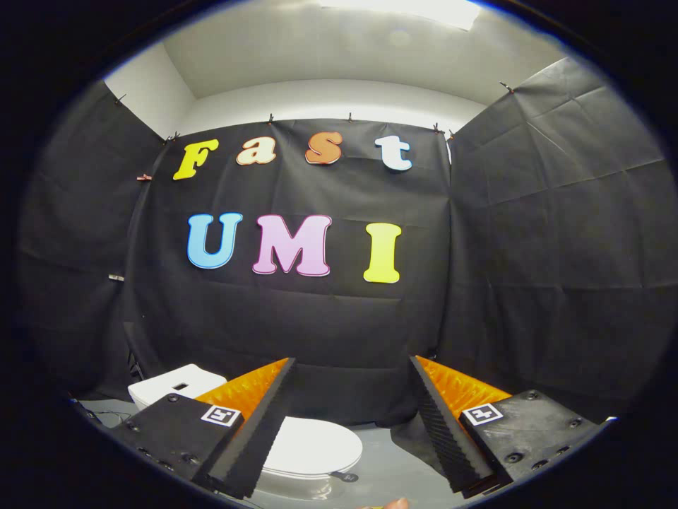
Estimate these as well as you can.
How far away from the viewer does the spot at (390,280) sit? 40.4 in
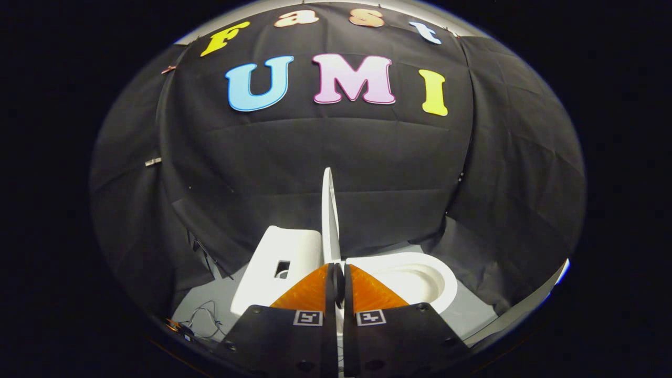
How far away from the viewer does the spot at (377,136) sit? 29.6 in
